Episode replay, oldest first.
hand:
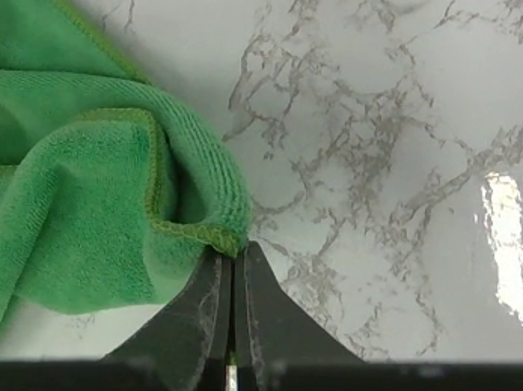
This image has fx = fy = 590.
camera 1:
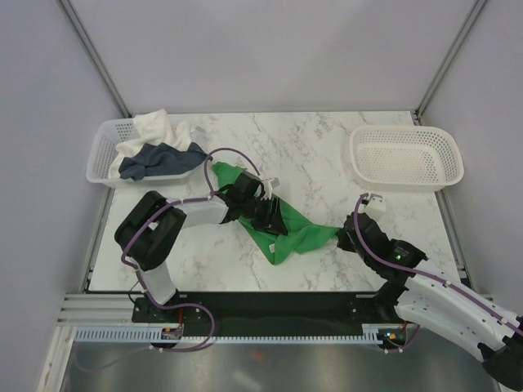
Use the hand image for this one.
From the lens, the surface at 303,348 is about 0.08 metres away.
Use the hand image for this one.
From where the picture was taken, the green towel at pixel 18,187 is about 0.23 metres away.
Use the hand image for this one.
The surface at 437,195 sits 0.23 metres from the camera.
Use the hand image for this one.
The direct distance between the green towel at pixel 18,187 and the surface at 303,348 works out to 0.18 metres.
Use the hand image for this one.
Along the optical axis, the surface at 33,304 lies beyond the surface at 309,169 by 0.04 metres.
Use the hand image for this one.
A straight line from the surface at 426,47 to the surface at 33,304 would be 0.21 metres long.
